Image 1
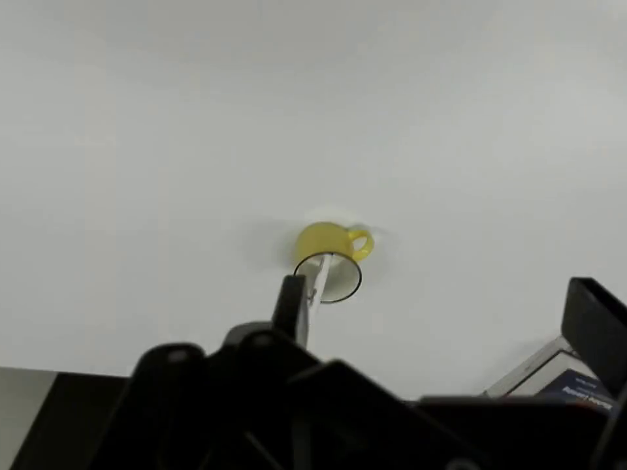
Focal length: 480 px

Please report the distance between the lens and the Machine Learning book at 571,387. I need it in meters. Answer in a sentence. As far as I can tell, the Machine Learning book at 571,387 is 0.851 m from the camera.
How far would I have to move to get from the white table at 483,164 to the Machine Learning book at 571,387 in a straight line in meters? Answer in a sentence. Taking depth into account, the white table at 483,164 and the Machine Learning book at 571,387 are 0.486 m apart.
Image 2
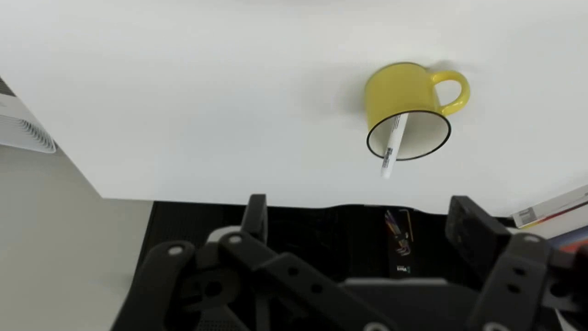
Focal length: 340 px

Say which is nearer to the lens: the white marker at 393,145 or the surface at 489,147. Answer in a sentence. Between the white marker at 393,145 and the surface at 489,147, the one closer to the camera is the white marker at 393,145.
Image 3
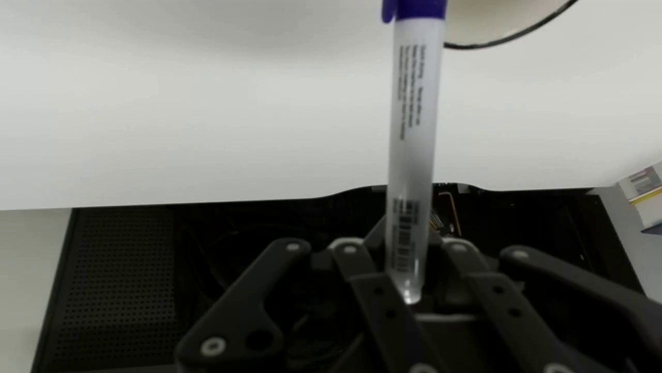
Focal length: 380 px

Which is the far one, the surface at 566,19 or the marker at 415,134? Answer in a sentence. Comparing how far the surface at 566,19 and the marker at 415,134 are from the camera, the farther is the surface at 566,19.
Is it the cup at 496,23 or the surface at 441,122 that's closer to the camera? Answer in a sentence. In this photo, of the cup at 496,23 and the surface at 441,122, the one closer to the camera is the cup at 496,23.
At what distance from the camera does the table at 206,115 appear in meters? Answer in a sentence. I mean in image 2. The camera is separated from the table at 206,115 by 0.496 m.
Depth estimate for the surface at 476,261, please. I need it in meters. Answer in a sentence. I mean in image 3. The surface at 476,261 lies at roughly 0.120 m from the camera.
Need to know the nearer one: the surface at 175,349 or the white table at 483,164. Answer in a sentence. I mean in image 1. Weighing the surface at 175,349 against the white table at 483,164 for camera distance, the nearer is the surface at 175,349.
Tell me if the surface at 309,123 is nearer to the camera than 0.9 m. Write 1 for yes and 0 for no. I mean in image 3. 1
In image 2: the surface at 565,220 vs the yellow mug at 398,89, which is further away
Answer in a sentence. Of the two, the surface at 565,220 and the yellow mug at 398,89, the farther is the surface at 565,220.
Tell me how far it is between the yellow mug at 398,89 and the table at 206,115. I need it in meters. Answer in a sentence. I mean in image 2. Going straight from the yellow mug at 398,89 to the table at 206,115 covers 0.272 m.
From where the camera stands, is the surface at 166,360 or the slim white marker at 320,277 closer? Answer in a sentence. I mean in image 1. Depth-wise, of the surface at 166,360 and the slim white marker at 320,277, the nearer is the surface at 166,360.
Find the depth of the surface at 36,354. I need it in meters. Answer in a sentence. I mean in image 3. Looking through the camera, the surface at 36,354 is about 0.632 m away.
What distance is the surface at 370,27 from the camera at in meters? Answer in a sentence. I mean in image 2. The surface at 370,27 is at a depth of 0.372 m.
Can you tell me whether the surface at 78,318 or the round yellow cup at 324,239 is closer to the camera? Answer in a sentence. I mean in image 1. Weighing the surface at 78,318 against the round yellow cup at 324,239 for camera distance, the nearer is the round yellow cup at 324,239.
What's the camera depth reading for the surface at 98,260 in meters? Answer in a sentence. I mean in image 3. The surface at 98,260 is at a depth of 0.711 m.
